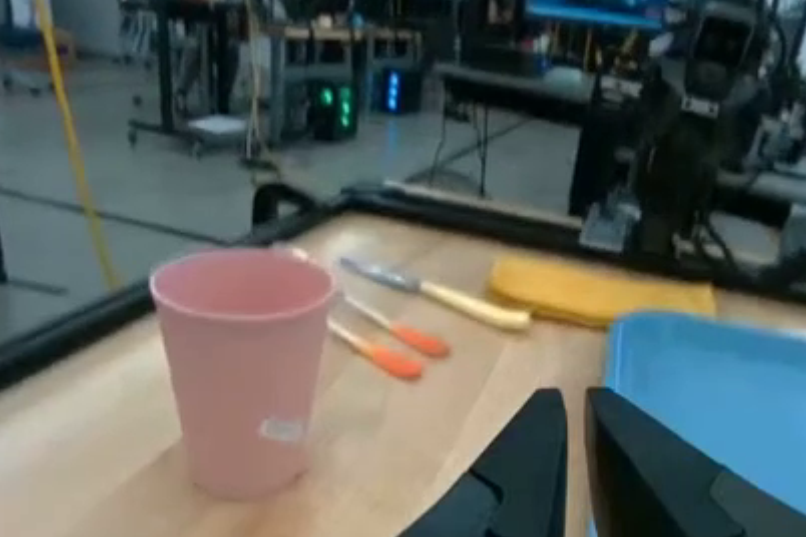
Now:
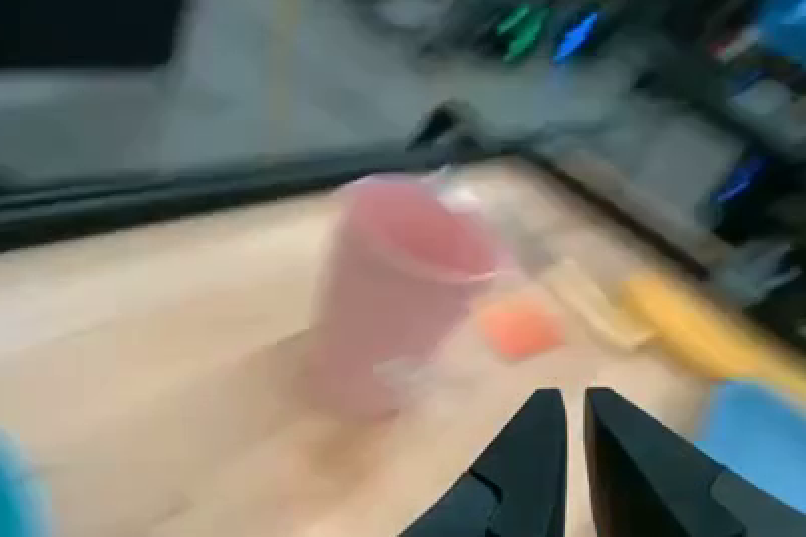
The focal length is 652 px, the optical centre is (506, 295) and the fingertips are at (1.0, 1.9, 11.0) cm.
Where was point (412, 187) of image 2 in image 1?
[220, 251]
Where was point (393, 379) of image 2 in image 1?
[292, 439]
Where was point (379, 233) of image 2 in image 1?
[199, 305]
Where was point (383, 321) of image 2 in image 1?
[241, 382]
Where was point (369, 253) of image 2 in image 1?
[191, 322]
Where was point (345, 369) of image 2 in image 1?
[232, 449]
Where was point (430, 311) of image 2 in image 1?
[290, 356]
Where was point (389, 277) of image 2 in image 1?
[223, 336]
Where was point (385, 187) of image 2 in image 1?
[192, 263]
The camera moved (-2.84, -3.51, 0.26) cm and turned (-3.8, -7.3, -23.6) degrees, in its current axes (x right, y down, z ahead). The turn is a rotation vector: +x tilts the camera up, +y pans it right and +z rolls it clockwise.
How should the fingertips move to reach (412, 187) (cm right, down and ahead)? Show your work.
In image 1: (220, 251)
Lens distortion: small
With the camera's turn undone = (220, 251) rotated by (3.8, 7.3, 23.6) degrees = (358, 120)
Disparity in y = 120 - 187 = -67 px
Pixels from centre = 120 - 295 = -175 px
Depth = (focal length × move down - pixels from centre × move ahead) / disparity = (652 × (-3.51) - (-175) × 0.26) / (-67) = (-2288.52 - (-45.5)) / (-67) = -2243.02 / (-67) = 33.5 cm
Right of the camera = (x - centre x) × depth / focal length = (412 - 506) × 33.5 / 652 = -4.8 cm
Down from the camera = (y - centre y) × depth / focal length = (187 - 295) × 33.5 / 652 = -5.5 cm
From the fingertips = (right, down, depth) - fingertips = (-4.8, -5.5, 33.5) - (1.0, 1.9, 11.0) = (-5.8, -7.4, 22.5) cm
Between the fingers? no
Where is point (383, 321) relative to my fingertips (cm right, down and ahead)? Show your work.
In image 1: (241, 382)
Lens distortion: small
With the camera's turn undone = (241, 382) rotated by (3.8, 7.3, 23.6) degrees = (328, 245)
Disparity in y = 245 - 321 = -76 px
Pixels from centre = 245 - 295 = -50 px
Depth = (focal length × move down - pixels from centre × move ahead) / disparity = (652 × (-3.51) - (-50) × 0.26) / (-76) = (-2288.52 - (-13)) / (-76) = -2275.52 / (-76) = 29.9 cm
Right of the camera = (x - centre x) × depth / focal length = (383 - 506) × 29.9 / 652 = -5.6 cm
Down from the camera = (y - centre y) × depth / focal length = (321 - 295) × 29.9 / 652 = 1.2 cm
From the fingertips = (right, down, depth) - fingertips = (-5.6, 1.2, 29.9) - (1.0, 1.9, 11.0) = (-6.6, -0.7, 18.9) cm
Between the fingers? no
